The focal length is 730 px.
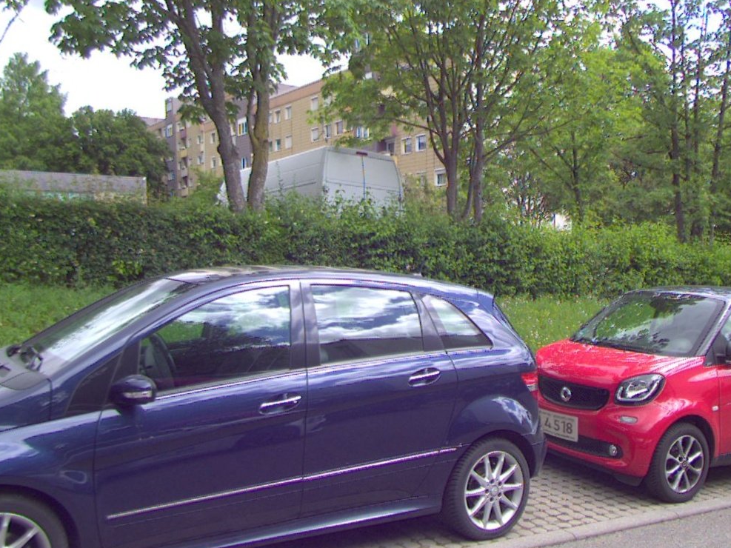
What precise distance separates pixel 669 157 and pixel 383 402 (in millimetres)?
16663

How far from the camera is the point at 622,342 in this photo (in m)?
5.87

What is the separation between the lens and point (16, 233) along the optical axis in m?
8.84

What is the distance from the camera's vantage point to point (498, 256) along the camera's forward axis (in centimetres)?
1350

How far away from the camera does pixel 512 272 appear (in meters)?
13.6

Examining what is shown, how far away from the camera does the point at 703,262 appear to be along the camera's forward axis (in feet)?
56.7

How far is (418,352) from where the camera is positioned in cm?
415

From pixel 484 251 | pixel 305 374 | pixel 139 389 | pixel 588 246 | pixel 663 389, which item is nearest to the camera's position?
pixel 139 389

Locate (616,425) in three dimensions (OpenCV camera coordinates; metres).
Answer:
(1.86, 1.08, 5.33)

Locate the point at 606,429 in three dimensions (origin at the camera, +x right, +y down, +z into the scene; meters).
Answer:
(1.81, 1.12, 5.39)

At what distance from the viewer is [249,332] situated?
485 cm

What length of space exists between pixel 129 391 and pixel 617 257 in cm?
1397

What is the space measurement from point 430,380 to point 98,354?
184cm

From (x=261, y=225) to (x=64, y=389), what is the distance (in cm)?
746

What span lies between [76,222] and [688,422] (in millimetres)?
7377

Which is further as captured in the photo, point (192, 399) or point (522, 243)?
point (522, 243)

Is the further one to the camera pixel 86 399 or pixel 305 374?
pixel 305 374

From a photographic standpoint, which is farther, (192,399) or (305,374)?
(305,374)

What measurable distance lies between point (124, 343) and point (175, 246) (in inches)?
257

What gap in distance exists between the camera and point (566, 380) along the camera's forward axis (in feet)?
19.1

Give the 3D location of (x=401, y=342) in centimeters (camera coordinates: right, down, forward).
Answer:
(23, 43, 469)

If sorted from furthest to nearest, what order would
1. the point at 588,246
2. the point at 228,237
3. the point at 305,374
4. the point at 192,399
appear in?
the point at 588,246, the point at 228,237, the point at 305,374, the point at 192,399

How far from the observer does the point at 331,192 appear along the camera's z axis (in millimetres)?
12081
